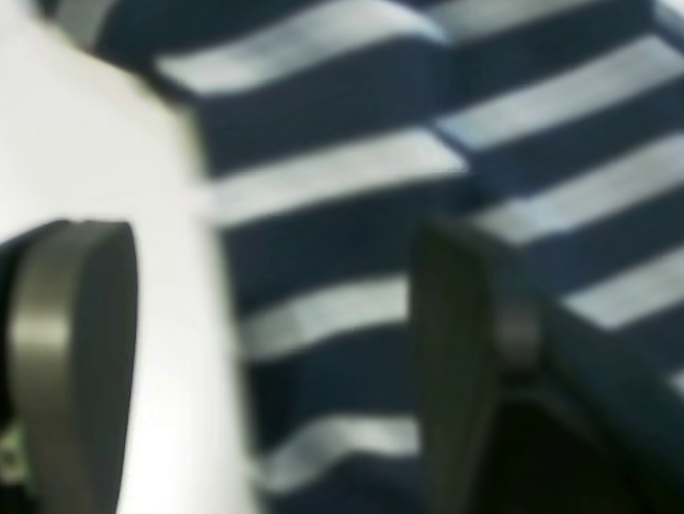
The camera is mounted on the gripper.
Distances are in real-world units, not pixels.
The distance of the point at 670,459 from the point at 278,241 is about 13.7 cm.
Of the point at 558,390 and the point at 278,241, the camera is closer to the point at 558,390.
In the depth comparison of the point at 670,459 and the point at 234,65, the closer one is the point at 670,459.
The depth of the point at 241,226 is 19.5 cm.
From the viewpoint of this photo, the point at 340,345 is 18.4 cm away.
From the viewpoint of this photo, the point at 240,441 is 18.1 cm away.
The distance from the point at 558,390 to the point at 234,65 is 16.0 cm.
